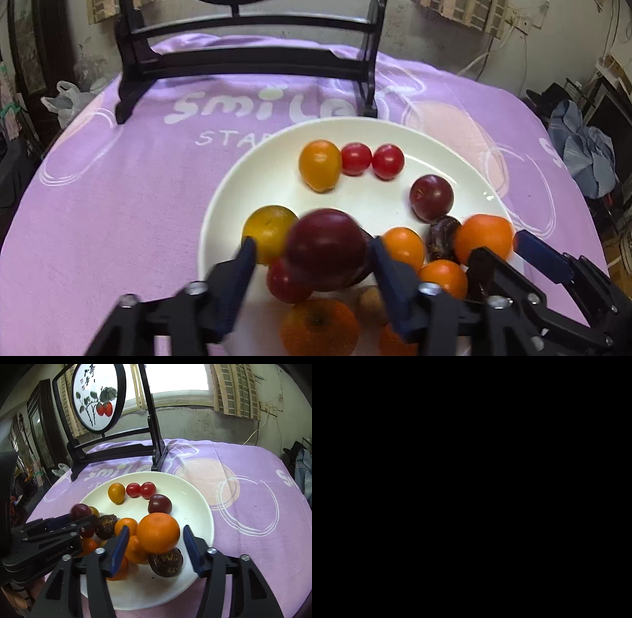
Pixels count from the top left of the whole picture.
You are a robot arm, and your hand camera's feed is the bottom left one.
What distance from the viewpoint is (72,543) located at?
8.1 cm

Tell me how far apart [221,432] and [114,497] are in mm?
907

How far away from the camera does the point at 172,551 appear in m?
0.13

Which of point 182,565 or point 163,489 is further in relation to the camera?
point 163,489

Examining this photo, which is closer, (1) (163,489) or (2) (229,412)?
(1) (163,489)

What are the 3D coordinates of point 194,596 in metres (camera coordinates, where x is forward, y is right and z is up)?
(0.108, 0.048, -0.126)

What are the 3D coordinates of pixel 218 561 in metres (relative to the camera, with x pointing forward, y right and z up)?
(0.064, 0.041, -0.043)

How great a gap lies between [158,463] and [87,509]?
20.7cm

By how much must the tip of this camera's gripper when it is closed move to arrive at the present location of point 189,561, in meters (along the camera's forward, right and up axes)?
(0.005, 0.040, -0.045)

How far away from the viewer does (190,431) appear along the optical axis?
80.1cm

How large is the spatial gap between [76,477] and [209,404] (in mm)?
908

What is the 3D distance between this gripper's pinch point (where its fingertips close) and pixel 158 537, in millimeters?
18

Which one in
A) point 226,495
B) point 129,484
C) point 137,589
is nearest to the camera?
point 137,589

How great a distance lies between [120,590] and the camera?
11.9 cm

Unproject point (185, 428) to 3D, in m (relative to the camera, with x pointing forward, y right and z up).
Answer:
(0.795, 0.221, 0.520)

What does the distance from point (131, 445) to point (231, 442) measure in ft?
2.72

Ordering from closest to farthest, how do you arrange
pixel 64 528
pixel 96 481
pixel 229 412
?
pixel 64 528
pixel 96 481
pixel 229 412

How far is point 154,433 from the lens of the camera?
0.902 ft

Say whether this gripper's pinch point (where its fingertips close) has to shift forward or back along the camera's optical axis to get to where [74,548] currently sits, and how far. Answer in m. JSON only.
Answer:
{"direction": "back", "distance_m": 0.048}

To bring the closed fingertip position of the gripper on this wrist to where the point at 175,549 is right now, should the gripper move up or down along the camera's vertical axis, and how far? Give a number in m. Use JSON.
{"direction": "down", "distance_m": 0.027}

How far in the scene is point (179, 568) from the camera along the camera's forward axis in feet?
0.40

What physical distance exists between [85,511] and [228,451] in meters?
0.40

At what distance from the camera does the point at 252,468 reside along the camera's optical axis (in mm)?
237

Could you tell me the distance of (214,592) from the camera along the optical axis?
0.04 m

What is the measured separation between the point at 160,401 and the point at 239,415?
1.871ft

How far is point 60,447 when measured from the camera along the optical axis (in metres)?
1.04

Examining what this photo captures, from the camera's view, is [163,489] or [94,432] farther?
[94,432]
